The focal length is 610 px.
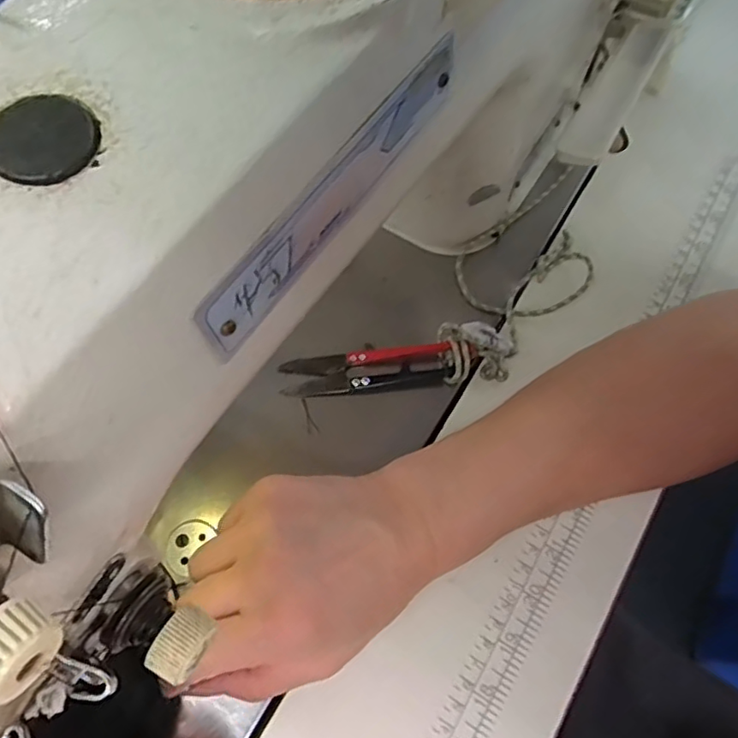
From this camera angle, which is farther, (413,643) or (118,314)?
(413,643)

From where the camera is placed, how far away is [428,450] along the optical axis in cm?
29.4

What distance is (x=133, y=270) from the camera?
11.7 cm

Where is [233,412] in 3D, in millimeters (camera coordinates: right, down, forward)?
(-73, 23, 329)

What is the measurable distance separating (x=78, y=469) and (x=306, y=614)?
0.139 metres

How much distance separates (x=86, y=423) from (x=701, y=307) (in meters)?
0.285

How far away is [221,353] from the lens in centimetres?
14.5

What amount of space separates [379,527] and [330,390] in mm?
92

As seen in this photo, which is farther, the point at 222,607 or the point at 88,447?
the point at 222,607

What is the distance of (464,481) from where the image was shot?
0.281 meters

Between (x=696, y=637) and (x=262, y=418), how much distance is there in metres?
0.897

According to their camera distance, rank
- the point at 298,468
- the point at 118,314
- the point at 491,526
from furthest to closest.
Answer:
the point at 298,468 → the point at 491,526 → the point at 118,314

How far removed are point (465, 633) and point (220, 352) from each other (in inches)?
8.43

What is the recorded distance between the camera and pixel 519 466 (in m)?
0.284

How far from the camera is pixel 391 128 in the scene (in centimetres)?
16.1

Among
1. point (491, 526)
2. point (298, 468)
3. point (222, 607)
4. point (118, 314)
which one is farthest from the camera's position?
point (298, 468)

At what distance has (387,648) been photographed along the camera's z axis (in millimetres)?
291

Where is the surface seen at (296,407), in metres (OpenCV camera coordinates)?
(-0.039, 0.021, 0.331)

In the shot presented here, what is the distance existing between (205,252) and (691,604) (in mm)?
1009

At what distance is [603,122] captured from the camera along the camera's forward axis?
315mm

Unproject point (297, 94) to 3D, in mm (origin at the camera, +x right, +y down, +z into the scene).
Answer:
(-15, -59, 133)

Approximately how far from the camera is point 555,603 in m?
0.298

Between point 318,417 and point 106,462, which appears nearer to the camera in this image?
point 106,462
